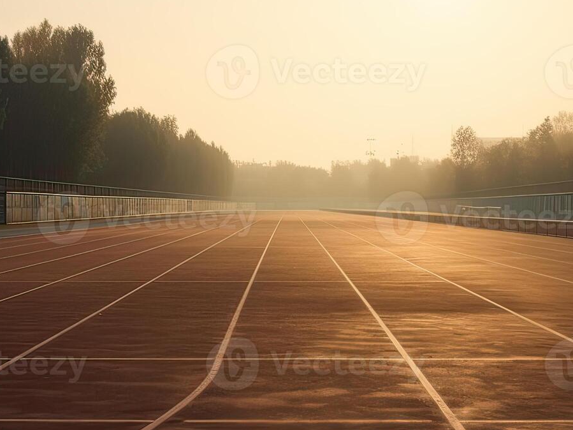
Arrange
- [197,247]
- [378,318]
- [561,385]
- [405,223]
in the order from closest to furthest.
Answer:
[561,385] < [378,318] < [197,247] < [405,223]

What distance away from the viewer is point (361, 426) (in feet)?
24.9

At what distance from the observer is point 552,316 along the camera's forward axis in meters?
15.1

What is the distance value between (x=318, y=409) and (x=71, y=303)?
31.5 ft

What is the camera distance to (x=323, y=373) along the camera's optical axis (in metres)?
10.0

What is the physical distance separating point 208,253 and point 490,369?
2276 cm

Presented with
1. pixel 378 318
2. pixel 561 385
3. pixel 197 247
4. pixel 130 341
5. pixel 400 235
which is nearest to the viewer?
pixel 561 385

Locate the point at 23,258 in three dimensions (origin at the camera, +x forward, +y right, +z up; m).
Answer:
(29.58, -8.95, -1.46)

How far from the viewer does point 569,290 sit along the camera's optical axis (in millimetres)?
19520

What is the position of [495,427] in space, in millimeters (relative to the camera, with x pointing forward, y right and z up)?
(7577, 1820, -1845)

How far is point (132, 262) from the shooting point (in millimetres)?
27822

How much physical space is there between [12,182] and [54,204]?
334 cm

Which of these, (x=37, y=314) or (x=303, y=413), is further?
(x=37, y=314)

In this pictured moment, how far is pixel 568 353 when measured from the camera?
37.5 ft

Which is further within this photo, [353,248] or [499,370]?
[353,248]

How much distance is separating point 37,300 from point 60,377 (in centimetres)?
786

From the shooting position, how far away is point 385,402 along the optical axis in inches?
335

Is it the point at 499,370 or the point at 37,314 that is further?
the point at 37,314

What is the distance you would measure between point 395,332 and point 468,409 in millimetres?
4972

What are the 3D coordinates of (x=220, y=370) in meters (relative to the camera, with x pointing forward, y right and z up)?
(10.16, -0.77, -1.82)

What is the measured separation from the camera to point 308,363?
10.6 meters

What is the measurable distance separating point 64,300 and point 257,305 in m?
3.94

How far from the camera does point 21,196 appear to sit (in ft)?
188
